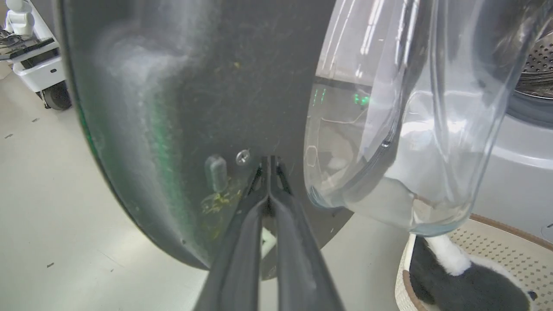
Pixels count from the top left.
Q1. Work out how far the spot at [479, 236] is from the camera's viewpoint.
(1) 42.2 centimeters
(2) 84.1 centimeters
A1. (1) 42.2 centimeters

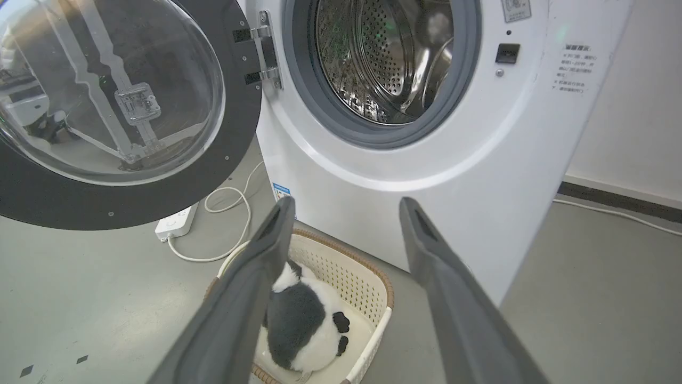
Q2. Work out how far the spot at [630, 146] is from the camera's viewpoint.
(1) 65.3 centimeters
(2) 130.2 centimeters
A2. (1) 65.3 centimeters

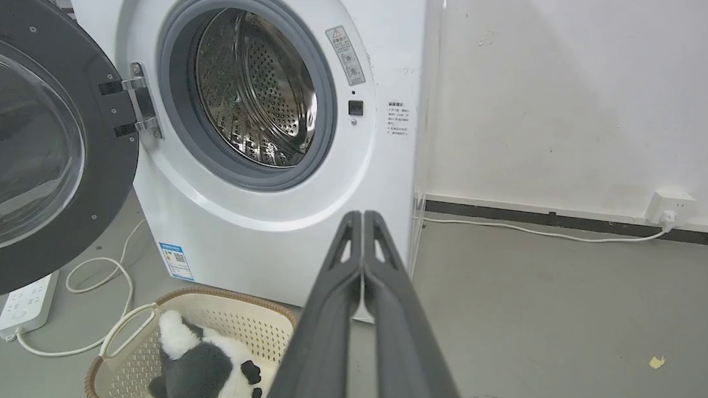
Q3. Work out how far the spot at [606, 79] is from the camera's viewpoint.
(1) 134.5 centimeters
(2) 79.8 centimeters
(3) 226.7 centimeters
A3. (2) 79.8 centimeters

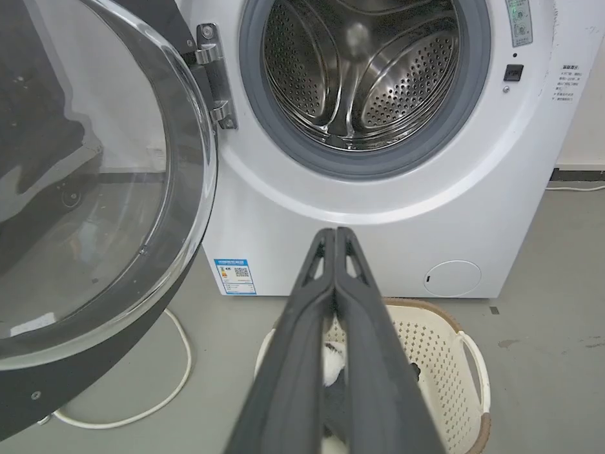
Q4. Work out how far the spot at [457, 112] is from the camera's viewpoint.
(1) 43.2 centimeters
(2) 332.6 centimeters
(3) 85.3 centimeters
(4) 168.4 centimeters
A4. (1) 43.2 centimeters

